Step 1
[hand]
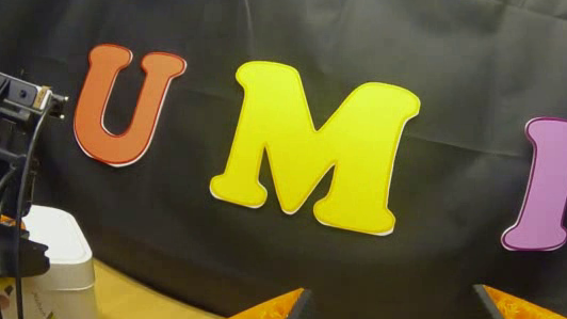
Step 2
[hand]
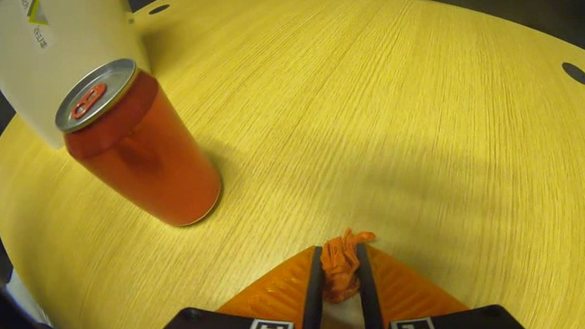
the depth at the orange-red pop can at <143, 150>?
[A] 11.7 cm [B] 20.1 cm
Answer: A
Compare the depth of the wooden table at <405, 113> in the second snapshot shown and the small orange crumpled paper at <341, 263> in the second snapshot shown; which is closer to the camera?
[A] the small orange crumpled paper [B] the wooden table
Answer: A
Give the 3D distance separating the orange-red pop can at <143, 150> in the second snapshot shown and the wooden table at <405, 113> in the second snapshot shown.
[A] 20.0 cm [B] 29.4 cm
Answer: A
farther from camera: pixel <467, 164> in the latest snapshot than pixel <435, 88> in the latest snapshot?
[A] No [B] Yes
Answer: A
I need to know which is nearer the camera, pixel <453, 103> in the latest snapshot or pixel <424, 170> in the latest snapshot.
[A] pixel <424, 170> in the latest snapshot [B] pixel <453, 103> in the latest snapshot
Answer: A
